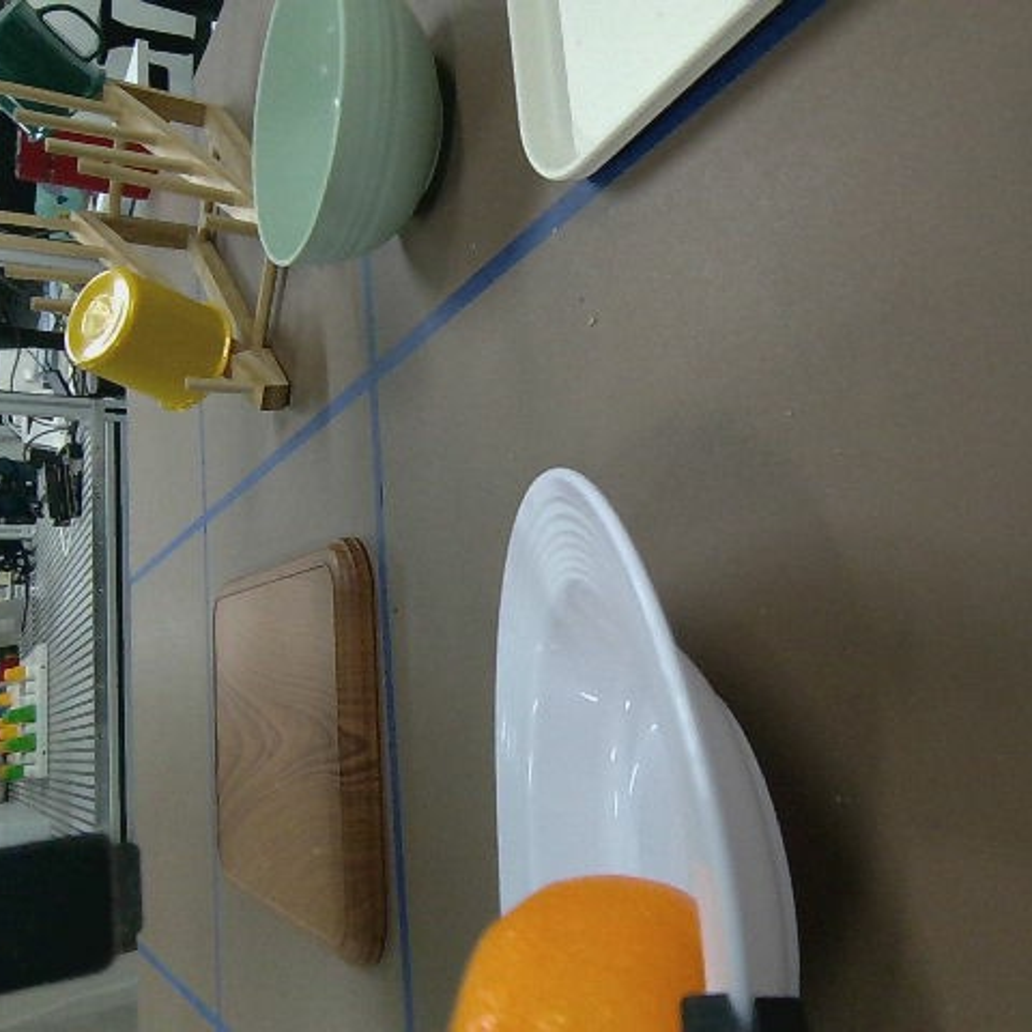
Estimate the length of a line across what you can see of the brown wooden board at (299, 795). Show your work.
Real size ≈ 20.2 cm
Endpoints: (290, 562), (305, 927)
Size in the image = √((305 − 290)² + (927 − 562)²) = 365 px
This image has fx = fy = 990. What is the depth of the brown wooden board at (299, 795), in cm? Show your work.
Depth = focal length × real size ÷ size in the image = 990 × 20.2 ÷ 365 = 54.8 cm
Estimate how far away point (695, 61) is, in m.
0.272
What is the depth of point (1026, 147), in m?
0.202
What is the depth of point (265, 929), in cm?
65.9
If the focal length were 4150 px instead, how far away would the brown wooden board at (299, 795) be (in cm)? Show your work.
Depth = focal length × real size ÷ size in the image = 4150 × 20.2 ÷ 365 = 229.7 cm
